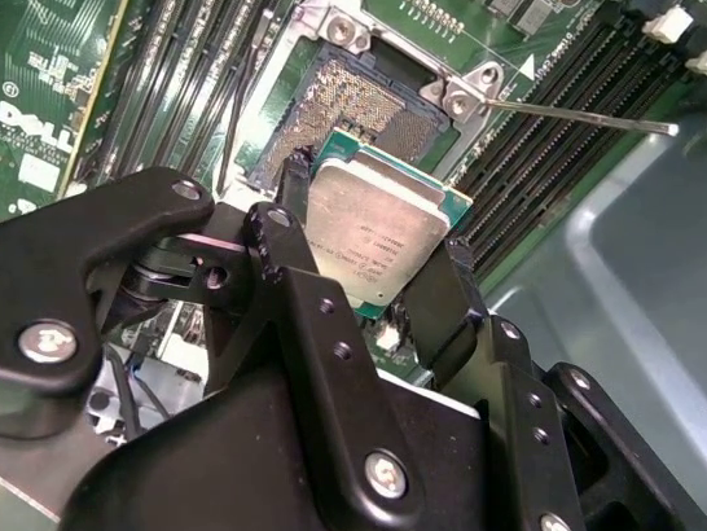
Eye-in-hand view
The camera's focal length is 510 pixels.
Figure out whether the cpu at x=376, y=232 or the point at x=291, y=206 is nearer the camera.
It's the point at x=291, y=206.
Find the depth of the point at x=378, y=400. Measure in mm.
About 74 millimeters.
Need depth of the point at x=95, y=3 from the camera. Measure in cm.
I'd estimate 15.5 centimeters.
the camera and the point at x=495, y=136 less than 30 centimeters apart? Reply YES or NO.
YES
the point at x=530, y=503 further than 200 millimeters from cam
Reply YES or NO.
NO
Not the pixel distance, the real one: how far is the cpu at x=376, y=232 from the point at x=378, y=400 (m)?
approx 0.079 meters
